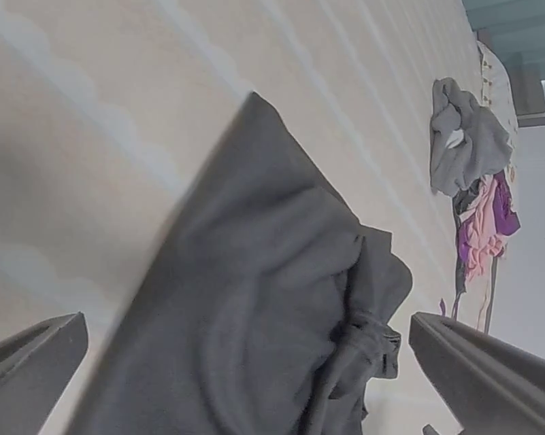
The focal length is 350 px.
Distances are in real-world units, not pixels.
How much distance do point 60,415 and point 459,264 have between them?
805 millimetres

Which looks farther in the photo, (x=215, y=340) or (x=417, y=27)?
(x=417, y=27)

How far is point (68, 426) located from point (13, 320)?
2.39 inches

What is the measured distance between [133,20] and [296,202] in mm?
154

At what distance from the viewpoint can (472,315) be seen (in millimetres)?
979

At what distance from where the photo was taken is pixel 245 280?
0.21 metres

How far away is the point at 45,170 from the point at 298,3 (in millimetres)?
238

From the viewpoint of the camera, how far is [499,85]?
113.0 cm

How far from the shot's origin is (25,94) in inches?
4.71

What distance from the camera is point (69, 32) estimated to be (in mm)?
130

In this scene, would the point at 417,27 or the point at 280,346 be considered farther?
the point at 417,27

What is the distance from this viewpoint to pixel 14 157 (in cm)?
12.0

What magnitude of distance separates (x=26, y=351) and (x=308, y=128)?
24.7 centimetres

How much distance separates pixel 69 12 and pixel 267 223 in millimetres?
161

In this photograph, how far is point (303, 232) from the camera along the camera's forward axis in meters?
0.25

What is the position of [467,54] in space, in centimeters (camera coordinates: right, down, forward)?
(64.3, -50.3, 98.2)

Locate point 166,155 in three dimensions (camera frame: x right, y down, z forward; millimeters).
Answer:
(-56, -31, 178)

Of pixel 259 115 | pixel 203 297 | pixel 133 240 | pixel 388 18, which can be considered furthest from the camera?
pixel 388 18

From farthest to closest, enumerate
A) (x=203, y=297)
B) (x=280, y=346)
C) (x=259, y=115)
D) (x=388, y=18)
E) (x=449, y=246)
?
(x=449, y=246) > (x=388, y=18) > (x=280, y=346) > (x=259, y=115) > (x=203, y=297)

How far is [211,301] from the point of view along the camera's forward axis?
19.2cm

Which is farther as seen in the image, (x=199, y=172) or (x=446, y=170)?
(x=446, y=170)

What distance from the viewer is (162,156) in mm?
176

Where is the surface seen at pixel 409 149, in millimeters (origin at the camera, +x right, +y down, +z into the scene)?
(192, -90, 472)
